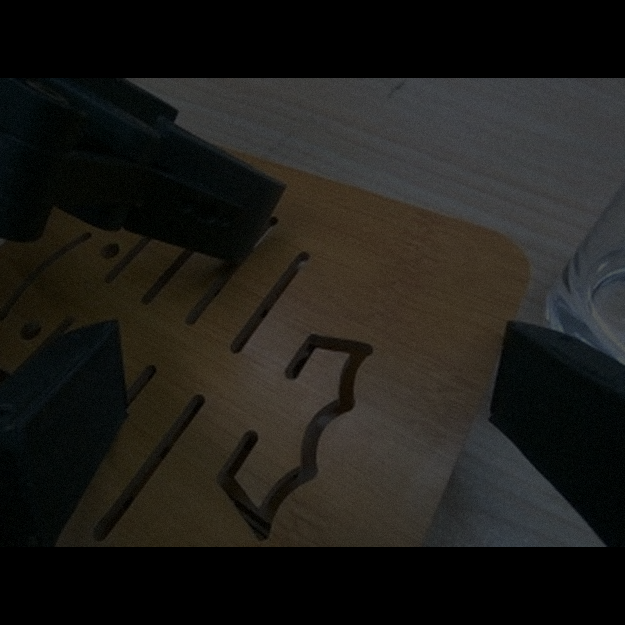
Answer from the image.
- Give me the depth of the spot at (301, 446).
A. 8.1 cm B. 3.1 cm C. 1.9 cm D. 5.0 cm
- A
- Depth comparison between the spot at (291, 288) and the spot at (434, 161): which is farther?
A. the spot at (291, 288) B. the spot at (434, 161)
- B
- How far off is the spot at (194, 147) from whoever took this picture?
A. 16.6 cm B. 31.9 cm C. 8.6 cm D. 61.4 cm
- C
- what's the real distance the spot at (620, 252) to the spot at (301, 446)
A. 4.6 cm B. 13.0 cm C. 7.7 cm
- B
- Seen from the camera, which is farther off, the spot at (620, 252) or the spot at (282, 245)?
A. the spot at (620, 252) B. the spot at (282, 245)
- A
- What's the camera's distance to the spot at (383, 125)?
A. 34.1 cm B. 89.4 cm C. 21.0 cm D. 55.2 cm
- C
